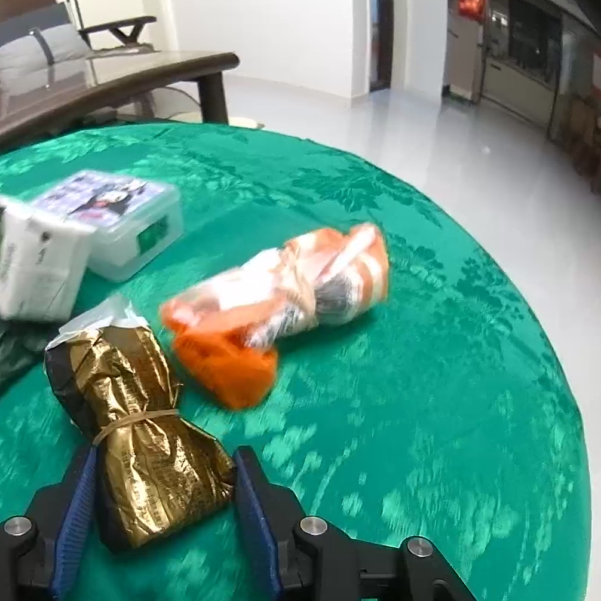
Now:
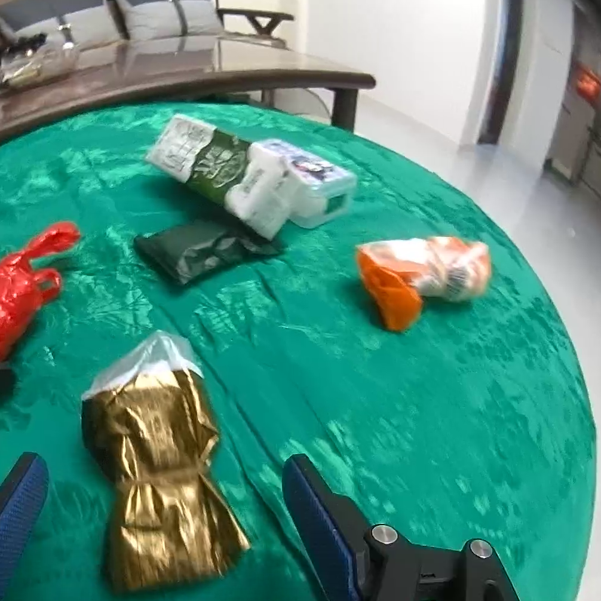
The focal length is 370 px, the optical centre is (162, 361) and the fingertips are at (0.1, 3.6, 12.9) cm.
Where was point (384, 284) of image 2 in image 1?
[205, 355]
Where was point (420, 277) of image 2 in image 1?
[263, 325]
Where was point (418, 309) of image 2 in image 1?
[269, 371]
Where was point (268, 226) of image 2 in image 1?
[52, 307]
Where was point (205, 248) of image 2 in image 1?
out of view
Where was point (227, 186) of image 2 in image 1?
out of view
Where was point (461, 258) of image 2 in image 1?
[337, 262]
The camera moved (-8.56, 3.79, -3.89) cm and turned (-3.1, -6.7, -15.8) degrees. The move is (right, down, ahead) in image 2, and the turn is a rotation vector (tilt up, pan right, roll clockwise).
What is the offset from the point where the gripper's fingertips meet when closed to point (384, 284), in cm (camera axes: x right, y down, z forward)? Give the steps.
Same point in image 1: (205, 355)
Lens distortion: too large to triangulate
Depth: about 16.5 cm
Right of the camera: about 11.6 cm
Down from the camera: about -4.0 cm
Offset = (right, down, depth) - fingertips = (11.6, -4.0, 16.5) - (0.1, 3.6, 12.9) = (11.5, -7.6, 3.6) cm
Would closing now pinch that exact spot? no
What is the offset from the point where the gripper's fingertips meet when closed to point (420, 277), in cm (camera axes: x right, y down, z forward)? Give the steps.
Same point in image 1: (263, 325)
Lens distortion: too large to triangulate
Depth: about 15.9 cm
Right of the camera: about 13.8 cm
Down from the camera: about -4.5 cm
Offset = (right, down, depth) - fingertips = (13.8, -4.5, 15.9) - (0.1, 3.6, 12.9) = (13.7, -8.1, 3.0) cm
Would closing now pinch that exact spot? no
